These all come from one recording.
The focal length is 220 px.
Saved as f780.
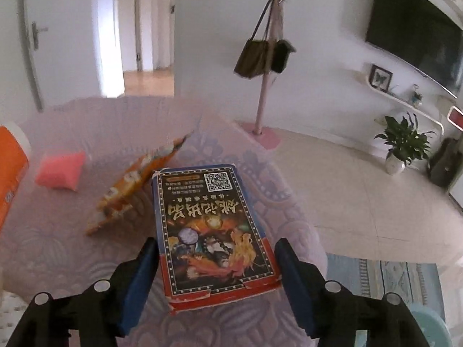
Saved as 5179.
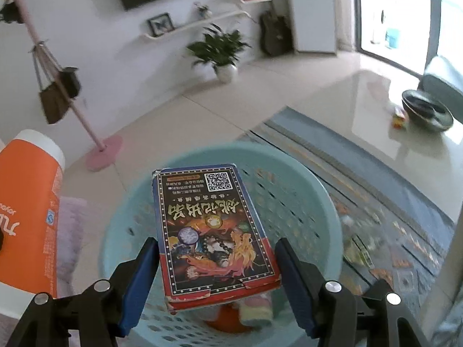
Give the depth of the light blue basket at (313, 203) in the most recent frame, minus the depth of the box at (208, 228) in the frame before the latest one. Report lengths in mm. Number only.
95
